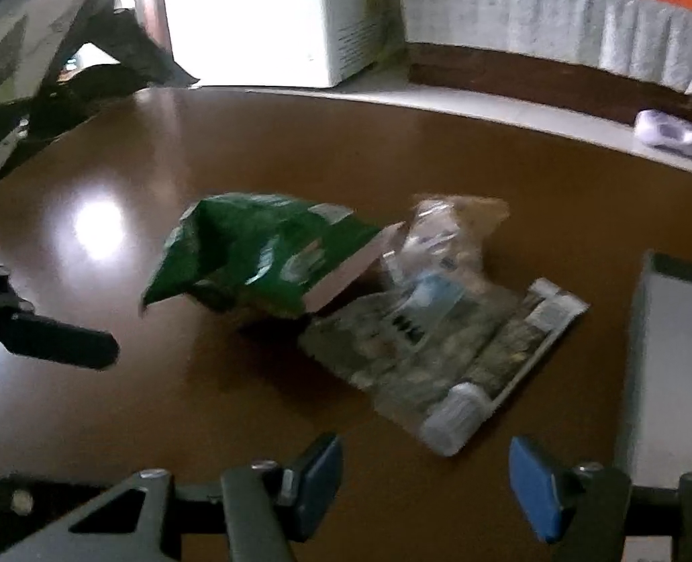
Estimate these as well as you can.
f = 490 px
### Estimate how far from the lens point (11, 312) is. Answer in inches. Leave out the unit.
7.1

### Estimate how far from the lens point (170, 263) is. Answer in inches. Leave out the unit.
10.2

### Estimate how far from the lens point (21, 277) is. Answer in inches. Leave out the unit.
14.6

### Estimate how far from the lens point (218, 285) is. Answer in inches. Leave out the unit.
10.3

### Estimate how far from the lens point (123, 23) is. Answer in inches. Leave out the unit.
42.0

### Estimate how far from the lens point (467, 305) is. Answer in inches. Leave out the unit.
9.9

